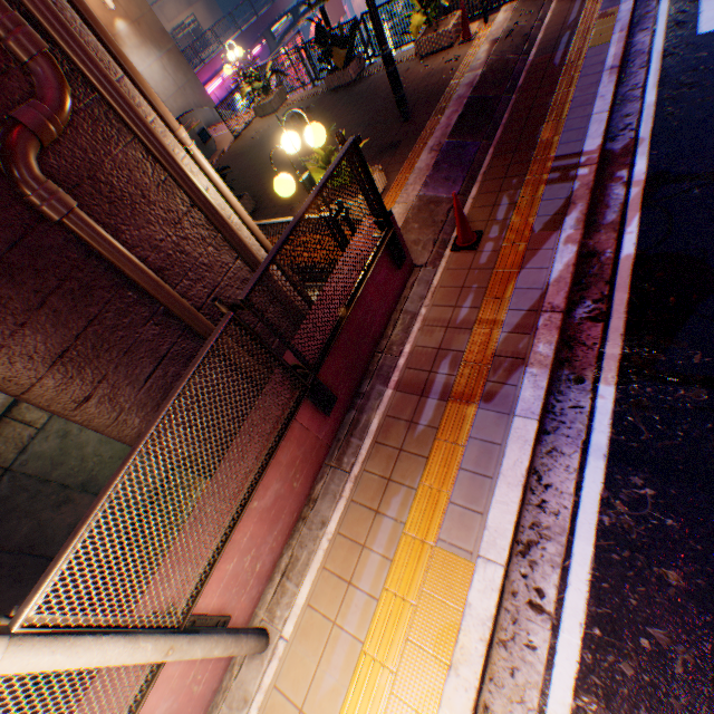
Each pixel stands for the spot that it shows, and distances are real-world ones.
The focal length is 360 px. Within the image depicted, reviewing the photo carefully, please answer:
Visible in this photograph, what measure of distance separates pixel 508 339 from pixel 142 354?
4115 mm

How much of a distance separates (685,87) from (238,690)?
986 cm

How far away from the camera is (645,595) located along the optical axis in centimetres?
272

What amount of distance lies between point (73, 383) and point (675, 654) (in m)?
5.34

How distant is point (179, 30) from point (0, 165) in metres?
57.8

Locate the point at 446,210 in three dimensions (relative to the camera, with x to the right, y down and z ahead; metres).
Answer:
(1.49, -2.44, 5.94)

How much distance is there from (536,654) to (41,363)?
189 inches

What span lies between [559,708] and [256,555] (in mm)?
2714

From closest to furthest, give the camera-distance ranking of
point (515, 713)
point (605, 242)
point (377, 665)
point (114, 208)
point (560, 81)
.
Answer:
point (515, 713) < point (377, 665) < point (114, 208) < point (605, 242) < point (560, 81)

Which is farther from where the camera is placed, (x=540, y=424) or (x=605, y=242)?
(x=605, y=242)

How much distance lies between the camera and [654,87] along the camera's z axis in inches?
232

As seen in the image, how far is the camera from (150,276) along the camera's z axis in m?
3.51

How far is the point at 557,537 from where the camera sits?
10.3ft

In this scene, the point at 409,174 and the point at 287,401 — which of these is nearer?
the point at 287,401

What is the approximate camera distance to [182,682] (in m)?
3.04

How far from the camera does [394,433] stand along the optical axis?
13.6 ft

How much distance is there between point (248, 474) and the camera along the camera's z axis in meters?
3.41

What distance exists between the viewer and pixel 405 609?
313 cm

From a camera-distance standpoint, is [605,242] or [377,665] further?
[605,242]

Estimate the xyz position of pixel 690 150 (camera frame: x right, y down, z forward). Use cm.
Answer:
(454, -282, 487)

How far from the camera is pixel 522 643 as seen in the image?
2.85 meters

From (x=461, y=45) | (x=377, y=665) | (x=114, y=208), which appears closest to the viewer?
(x=377, y=665)

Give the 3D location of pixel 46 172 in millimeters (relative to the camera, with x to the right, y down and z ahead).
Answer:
(-2650, -1575, 3045)
